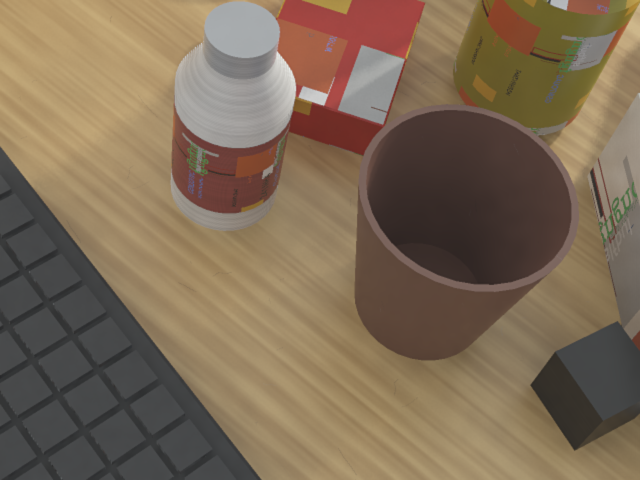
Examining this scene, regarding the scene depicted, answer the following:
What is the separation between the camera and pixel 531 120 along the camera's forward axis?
1.786ft

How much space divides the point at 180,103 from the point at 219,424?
136 millimetres

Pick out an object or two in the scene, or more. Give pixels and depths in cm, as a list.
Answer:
- cup (455, 226): 49.9 cm
- block (592, 385): 45.0 cm

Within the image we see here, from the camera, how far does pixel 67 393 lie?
43.4 cm

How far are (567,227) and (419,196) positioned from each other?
81 mm

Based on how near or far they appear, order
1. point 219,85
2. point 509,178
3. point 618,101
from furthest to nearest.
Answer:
point 618,101, point 509,178, point 219,85

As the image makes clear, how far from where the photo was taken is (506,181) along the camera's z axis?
46.7 centimetres

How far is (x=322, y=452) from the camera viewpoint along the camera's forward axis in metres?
0.46

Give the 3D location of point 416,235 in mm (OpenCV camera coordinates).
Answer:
(46, -2, 508)

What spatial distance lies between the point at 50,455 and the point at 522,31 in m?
0.28

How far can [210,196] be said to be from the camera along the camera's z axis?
1.583 feet

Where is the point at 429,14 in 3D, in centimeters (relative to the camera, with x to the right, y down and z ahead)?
(6.1, -12.6, 59.9)

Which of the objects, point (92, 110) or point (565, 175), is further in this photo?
point (92, 110)

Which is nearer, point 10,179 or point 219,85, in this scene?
point 219,85

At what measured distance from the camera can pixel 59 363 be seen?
44.1 centimetres

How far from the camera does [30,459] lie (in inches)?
16.46

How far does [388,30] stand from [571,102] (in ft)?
0.33

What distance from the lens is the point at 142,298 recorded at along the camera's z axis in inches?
18.93
